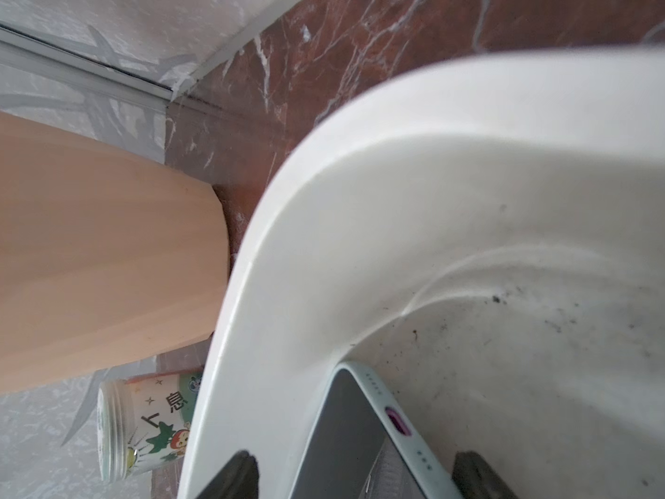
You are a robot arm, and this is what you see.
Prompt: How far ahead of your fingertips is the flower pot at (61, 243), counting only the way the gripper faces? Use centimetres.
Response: Around 11.7 cm to go.

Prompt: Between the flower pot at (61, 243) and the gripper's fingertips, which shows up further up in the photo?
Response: The flower pot at (61, 243) is further up in the photo.

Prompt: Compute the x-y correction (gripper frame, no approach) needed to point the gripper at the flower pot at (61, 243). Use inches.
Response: It's 7.0 in to the left and 0.9 in up in the gripper's frame.

